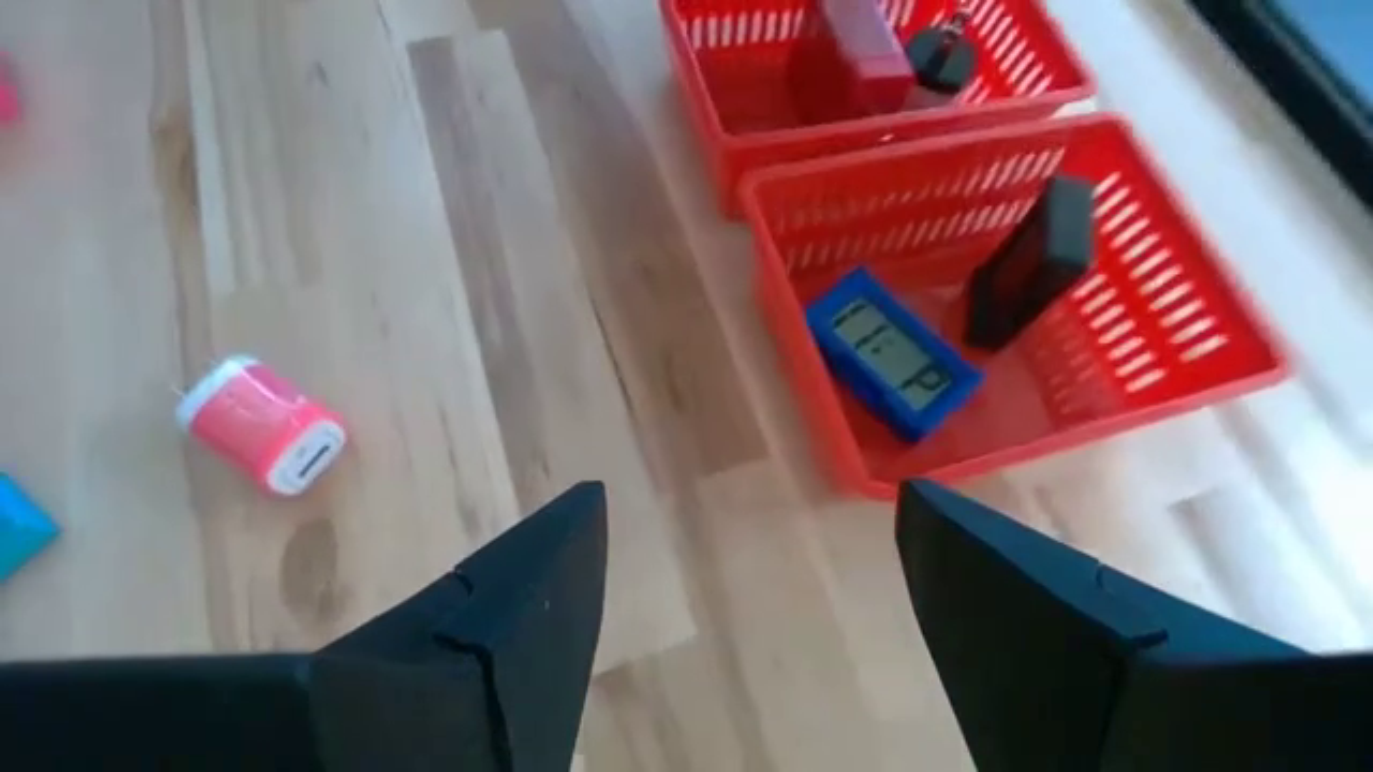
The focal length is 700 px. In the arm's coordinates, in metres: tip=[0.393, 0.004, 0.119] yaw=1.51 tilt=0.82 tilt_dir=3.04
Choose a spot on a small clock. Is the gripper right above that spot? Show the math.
Small clock: pixel (893, 363)
Going straight down, the gripper lands at: (715, 616)
Error right in the image ≈ 0.065 m
Error up in the image ≈ 0.086 m
Image right, in the arm's axes = (cos(yaw), sin(yaw)) = (cos(1.51), sin(1.51)) = (0.061, 0.998)
Image up, in the arm's axes = (-sin(yaw), cos(yaw)) = (-0.998, 0.061)
Move = error right · image right + error up · image up = 0.065 · (0.061, 0.998) + 0.086 · (-0.998, 0.061) = (-0.082, 0.070) m
Target = tip + move = (0.393, 0.004) + (-0.082, 0.070) = (0.311, 0.074) m
Length of the move = √((-0.082)² + 0.070²) = 0.108 m
Lined up (within 0.02 m)? 0.108 ≥ 0.02, so no
